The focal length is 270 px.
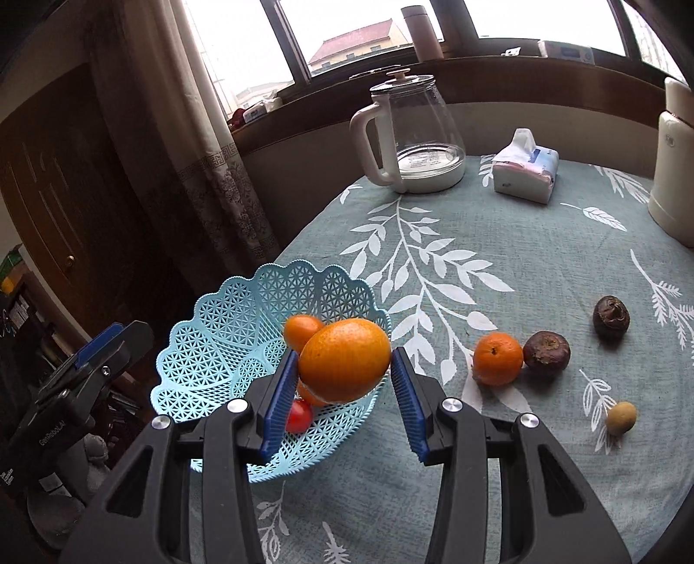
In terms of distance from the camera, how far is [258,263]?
3.469 ft

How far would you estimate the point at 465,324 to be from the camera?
220mm

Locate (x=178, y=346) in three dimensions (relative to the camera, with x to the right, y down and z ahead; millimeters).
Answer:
(-170, 61, 229)

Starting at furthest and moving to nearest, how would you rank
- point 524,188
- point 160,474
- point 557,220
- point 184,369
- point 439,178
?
point 439,178, point 524,188, point 557,220, point 184,369, point 160,474

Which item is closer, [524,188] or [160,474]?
[160,474]

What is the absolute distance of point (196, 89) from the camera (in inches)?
24.84

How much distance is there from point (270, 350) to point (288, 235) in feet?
3.010

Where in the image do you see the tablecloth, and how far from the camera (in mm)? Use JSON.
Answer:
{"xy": [541, 260], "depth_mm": 230}

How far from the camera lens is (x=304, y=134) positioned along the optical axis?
73.6cm

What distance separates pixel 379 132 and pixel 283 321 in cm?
31.1

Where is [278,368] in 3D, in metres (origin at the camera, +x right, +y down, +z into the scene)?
(-0.026, 0.033, 0.101)

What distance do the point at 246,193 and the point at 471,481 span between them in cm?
102.9

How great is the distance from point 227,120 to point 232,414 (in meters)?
1.219

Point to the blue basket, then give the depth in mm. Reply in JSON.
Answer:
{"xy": [216, 321], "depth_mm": 267}

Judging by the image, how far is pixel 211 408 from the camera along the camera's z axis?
0.209 metres

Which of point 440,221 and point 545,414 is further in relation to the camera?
point 440,221

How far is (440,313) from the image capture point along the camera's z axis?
0.784 feet

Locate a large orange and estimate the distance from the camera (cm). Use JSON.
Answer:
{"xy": [344, 359], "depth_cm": 11.0}

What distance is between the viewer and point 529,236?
257 mm

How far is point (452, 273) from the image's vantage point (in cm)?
26.7
